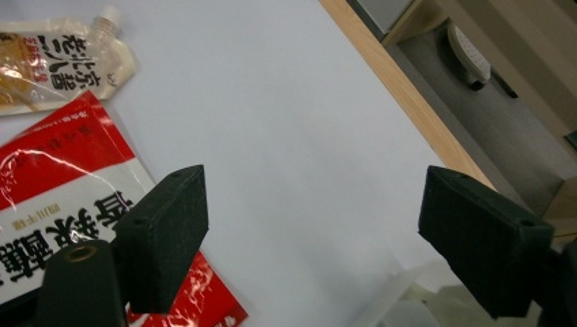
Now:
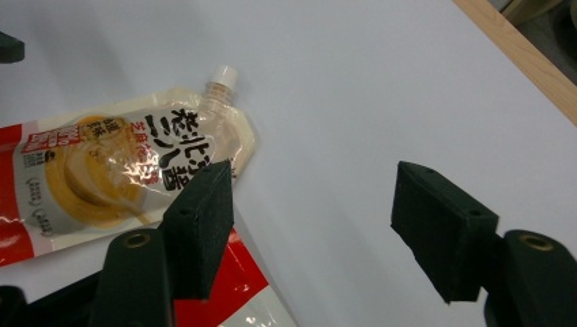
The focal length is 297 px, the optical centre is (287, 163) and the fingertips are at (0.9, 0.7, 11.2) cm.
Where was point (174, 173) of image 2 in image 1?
[62, 78]
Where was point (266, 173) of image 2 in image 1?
[142, 89]
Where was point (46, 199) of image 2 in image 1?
out of view
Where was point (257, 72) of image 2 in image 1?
[143, 20]
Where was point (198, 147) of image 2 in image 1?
[85, 64]
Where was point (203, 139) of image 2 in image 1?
[90, 59]
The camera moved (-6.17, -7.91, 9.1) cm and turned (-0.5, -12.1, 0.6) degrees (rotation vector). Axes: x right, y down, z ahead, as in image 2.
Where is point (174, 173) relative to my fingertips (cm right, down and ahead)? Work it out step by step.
Match in image 1: (62, 78)
Lens distortion: small
Without the rotation = (62, 78) rotated by (0.5, 12.1, -0.6) degrees = (147, 87)
Disparity in y = 87 - 173 = -86 px
Pixels from centre = 87 - 163 = -76 px
Depth = (focal length * move down - pixels from centre * move ahead) / disparity = (297 * (-7.91) - (-76) * 9.1) / (-86) = (-2349.27 - (-691.6)) / (-86) = -1657.67 / (-86) = 19.3 cm
Right of the camera = (x - centre x) * depth / focal length = (174 - 287) * 19.3 / 297 = -7.3 cm
Down from the camera = (y - centre y) * depth / focal length = (173 - 163) * 19.3 / 297 = 0.6 cm
Offset = (right, down, depth) - fingertips = (-7.3, 0.6, 19.3) - (0.9, 0.7, 11.2) = (-8.2, -0.1, 8.1) cm
Between the fingers? no
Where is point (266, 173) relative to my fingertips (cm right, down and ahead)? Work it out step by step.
Match in image 1: (142, 89)
Lens distortion: small
Without the rotation = (142, 89) rotated by (0.5, 12.1, -0.6) degrees = (212, 93)
Disparity in y = 93 - 173 = -80 px
Pixels from centre = 93 - 163 = -70 px
Depth = (focal length * move down - pixels from centre * move ahead) / disparity = (297 * (-7.91) - (-70) * 9.1) / (-80) = (-2349.27 - (-637)) / (-80) = -1712.27 / (-80) = 21.4 cm
Right of the camera = (x - centre x) * depth / focal length = (266 - 287) * 21.4 / 297 = -1.5 cm
Down from the camera = (y - centre y) * depth / focal length = (173 - 163) * 21.4 / 297 = 0.7 cm
Offset = (right, down, depth) - fingertips = (-1.5, 0.7, 21.4) - (0.9, 0.7, 11.2) = (-2.4, 0.0, 10.2) cm
Between the fingers? no
